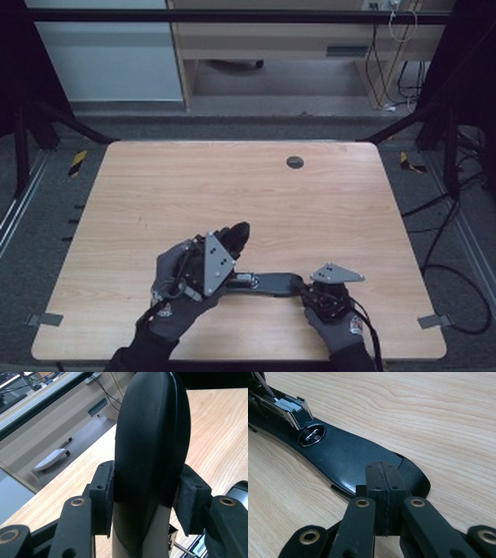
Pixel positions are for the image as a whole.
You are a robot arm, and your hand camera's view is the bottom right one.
> Camera-to-metal staple channel near (291, 408) range? Measure in millimetres. Reply in plain English.
In this image, the depth of the metal staple channel near (291, 408) is roughly 130 mm.
> Camera-to-pixel (474, 410) range? Measure in millimetres. Reply in plain English.
In this image, the depth of pixel (474, 410) is roughly 166 mm.
> Camera-to-pixel (320, 456) range? Measure in millimetres. Reply in plain English.
In this image, the depth of pixel (320, 456) is roughly 135 mm.
> Camera-to-pixel (391, 538) range? Measure in millimetres. Reply in plain English.
In this image, the depth of pixel (391, 538) is roughly 103 mm.
> Camera-to-pixel (326, 489) range? Measure in millimetres. Reply in plain English.
In this image, the depth of pixel (326, 489) is roughly 134 mm.
> Camera-to-pixel (353, 412) range? Measure in millimetres. Reply in plain English.
In this image, the depth of pixel (353, 412) is roughly 187 mm.
> Which of the two, pixel (308, 518) or pixel (311, 440), is further from the camera? Reply in plain English.
Of pixel (308, 518) and pixel (311, 440), the more remote from the camera is pixel (311, 440).
> distance pixel (326, 489) and the metal staple channel near (291, 408)
Measure in millimetres. Reply in plain English.
The direct distance between pixel (326, 489) and the metal staple channel near (291, 408) works out to 70 mm.
